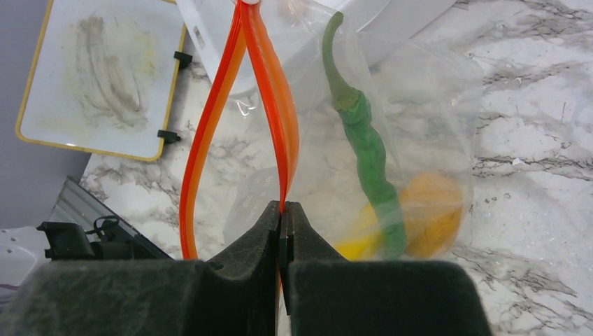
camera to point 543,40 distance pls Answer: approx. 32.1 centimeters
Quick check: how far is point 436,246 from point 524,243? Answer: approx. 9.0 centimeters
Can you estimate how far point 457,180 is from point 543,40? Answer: approx. 17.4 centimeters
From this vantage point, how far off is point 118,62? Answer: approx. 51.2 centimeters
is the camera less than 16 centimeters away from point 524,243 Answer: no
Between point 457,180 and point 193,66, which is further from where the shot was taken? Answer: point 193,66
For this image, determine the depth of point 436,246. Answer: approx. 29.3 centimeters
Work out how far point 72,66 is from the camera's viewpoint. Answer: approx. 48.9 centimeters
